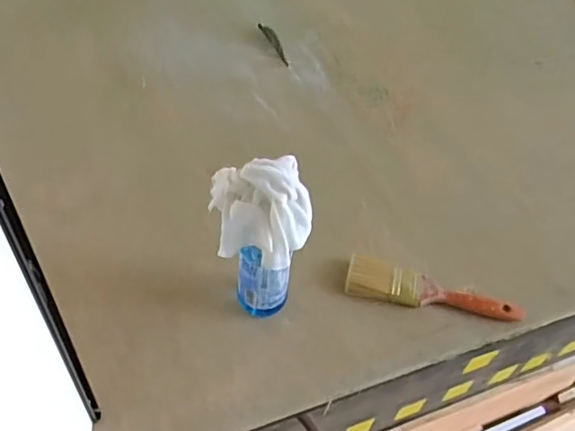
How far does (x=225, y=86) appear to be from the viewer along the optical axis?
0.993m

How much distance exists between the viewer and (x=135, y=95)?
0.959 metres

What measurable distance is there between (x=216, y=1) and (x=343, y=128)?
43.9 cm

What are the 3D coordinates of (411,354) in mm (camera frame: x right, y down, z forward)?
(147, 165, 685)

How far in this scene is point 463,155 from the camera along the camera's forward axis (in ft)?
2.949

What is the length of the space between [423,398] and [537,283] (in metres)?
0.477

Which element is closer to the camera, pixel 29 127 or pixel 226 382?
pixel 226 382

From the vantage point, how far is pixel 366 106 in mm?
984

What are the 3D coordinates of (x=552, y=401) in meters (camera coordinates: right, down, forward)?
(0.651, 0.458, 1.436)

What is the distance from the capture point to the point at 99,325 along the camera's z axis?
26.63 inches

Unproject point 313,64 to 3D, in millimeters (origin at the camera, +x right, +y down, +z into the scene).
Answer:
(46, -274, 1038)

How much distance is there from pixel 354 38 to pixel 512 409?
0.946 m

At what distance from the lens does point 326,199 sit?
2.728 feet

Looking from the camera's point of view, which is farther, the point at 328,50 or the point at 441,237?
the point at 328,50

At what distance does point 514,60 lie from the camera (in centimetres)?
109.2

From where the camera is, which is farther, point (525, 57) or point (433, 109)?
point (525, 57)

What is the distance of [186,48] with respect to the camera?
1.063 metres

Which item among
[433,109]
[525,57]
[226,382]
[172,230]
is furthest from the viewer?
[525,57]

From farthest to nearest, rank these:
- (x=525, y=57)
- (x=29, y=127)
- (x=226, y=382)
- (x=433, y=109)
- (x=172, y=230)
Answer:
(x=525, y=57), (x=433, y=109), (x=29, y=127), (x=172, y=230), (x=226, y=382)

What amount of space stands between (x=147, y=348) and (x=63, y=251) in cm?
18.0

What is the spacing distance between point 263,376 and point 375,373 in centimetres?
13.2

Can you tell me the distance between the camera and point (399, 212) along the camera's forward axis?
0.821m

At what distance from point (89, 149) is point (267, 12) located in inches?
19.18
